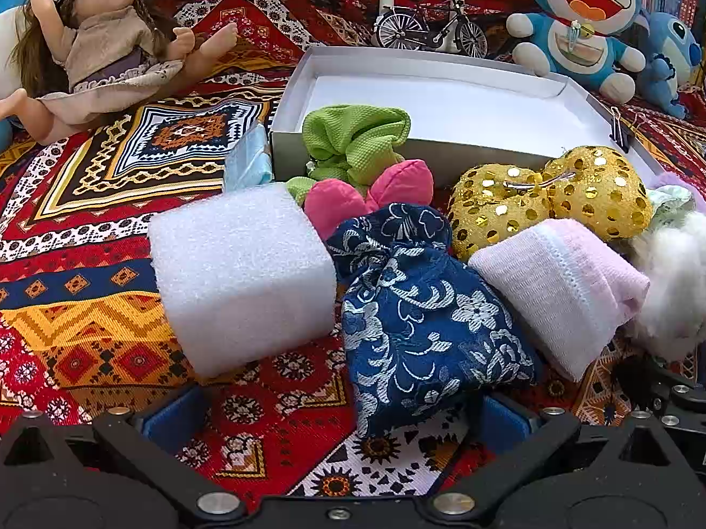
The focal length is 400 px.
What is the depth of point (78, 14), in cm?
26.9
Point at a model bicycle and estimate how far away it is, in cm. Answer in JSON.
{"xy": [401, 28], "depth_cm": 46.0}
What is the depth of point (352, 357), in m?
0.139
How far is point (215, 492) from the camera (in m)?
0.062
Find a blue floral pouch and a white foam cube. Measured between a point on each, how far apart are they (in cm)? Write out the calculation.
Blue floral pouch: at (428, 336), depth ≈ 13.8 cm
White foam cube: at (244, 265), depth ≈ 13.0 cm
Offset across the image ≈ 6.7 cm
Depth offset = 13.8 - 13.0 = 0.8 cm
Straight-line distance = √(offset across the image² + depth offset²) = √(6.7² + 0.8²) = 6.7 cm
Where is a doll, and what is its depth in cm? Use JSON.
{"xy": [118, 59], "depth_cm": 29.7}
